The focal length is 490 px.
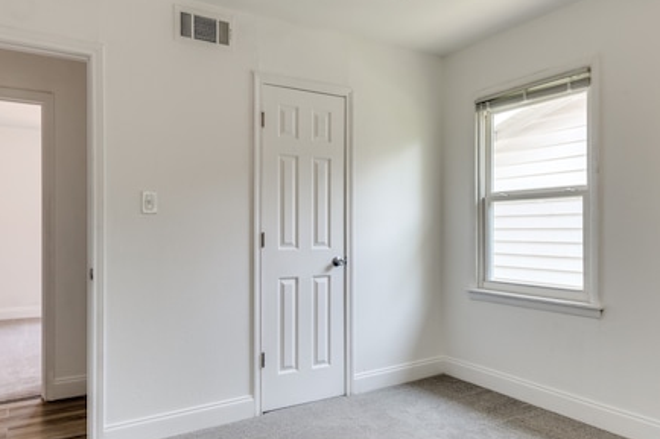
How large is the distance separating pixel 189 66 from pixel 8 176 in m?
4.87

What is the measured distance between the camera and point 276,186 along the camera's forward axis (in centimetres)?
311

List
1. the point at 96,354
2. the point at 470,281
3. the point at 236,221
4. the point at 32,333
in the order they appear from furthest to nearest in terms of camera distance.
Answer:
the point at 32,333 → the point at 470,281 → the point at 236,221 → the point at 96,354

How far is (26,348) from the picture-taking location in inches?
186

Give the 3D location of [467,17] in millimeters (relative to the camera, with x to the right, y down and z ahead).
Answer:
(865, -1272, 3207)

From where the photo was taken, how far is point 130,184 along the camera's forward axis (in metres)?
2.62

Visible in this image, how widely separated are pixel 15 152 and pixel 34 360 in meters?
3.30

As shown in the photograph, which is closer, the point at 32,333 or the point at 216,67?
the point at 216,67

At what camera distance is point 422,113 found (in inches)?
150

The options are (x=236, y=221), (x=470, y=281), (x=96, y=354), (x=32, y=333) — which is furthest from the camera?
(x=32, y=333)

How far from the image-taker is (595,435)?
2742mm

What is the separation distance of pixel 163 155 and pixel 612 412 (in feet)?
9.53

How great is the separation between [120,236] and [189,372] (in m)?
0.87

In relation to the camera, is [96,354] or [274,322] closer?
[96,354]

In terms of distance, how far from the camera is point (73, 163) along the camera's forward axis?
3.47 meters

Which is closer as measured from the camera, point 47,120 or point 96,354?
point 96,354

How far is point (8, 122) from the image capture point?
20.0 feet

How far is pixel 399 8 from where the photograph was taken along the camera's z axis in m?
3.04

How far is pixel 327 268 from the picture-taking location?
332 cm

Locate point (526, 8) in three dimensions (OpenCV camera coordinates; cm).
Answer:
(119, -128, 310)

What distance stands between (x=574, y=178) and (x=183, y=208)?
2.33 m

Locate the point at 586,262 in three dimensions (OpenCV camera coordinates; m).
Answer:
(1.51, 0.25, 2.95)

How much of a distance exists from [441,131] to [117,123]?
94.6 inches
